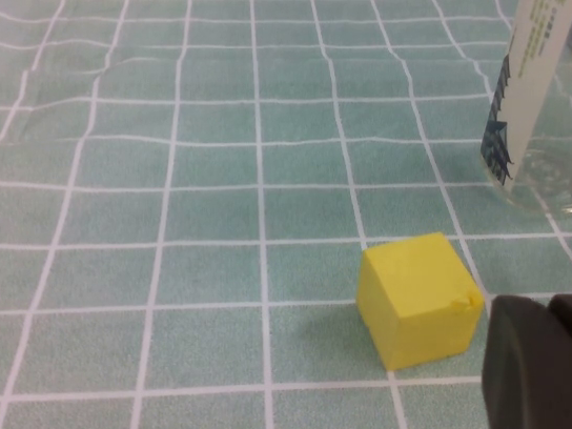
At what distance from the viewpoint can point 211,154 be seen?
0.347 meters

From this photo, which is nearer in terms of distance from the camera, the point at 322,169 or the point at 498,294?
the point at 498,294

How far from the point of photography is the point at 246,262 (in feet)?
0.947

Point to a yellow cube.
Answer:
[417,300]

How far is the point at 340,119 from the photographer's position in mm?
374

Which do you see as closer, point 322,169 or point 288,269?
point 288,269

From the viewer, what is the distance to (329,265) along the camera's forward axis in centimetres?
28.8

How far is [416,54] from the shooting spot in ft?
1.427

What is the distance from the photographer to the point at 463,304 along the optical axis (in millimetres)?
227

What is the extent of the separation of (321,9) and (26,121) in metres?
0.235

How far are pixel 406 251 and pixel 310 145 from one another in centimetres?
12.8

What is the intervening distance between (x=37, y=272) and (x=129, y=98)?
0.142 metres

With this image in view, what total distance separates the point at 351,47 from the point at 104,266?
24.4 cm

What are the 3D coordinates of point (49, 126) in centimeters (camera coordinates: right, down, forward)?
(-13.3, -5.0, 36.2)

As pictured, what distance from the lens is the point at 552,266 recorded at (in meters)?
0.290

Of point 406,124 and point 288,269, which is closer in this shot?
point 288,269

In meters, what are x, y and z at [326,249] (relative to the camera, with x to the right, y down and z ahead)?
(0.019, 0.016, 0.295)

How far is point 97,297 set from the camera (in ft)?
0.893
